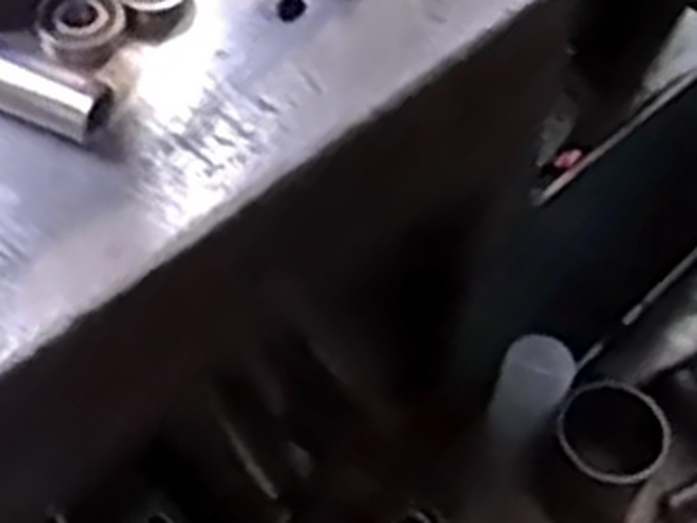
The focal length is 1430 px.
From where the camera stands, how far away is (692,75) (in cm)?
84.0

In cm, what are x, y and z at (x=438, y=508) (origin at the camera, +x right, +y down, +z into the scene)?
(5.9, 16.2, 93.5)

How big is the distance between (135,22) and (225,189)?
0.301ft

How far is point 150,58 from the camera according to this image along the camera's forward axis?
583 millimetres

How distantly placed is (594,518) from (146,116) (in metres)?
0.502

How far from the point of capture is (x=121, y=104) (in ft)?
1.838

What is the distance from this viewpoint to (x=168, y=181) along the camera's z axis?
0.546 meters

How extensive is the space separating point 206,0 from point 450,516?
450 mm

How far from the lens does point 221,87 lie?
0.575 meters

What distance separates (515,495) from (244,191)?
0.459m

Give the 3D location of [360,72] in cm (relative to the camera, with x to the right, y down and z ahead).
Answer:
(0.5, -7.7, 58.5)

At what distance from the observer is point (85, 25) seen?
0.575 meters

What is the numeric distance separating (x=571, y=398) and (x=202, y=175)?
43.1 cm

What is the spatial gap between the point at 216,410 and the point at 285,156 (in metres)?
0.378

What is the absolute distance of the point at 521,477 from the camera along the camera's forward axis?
3.060 ft

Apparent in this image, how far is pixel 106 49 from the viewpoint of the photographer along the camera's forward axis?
57.6 cm

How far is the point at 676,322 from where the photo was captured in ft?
3.432

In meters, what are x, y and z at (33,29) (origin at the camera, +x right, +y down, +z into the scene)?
(-0.124, -0.091, 0.567)
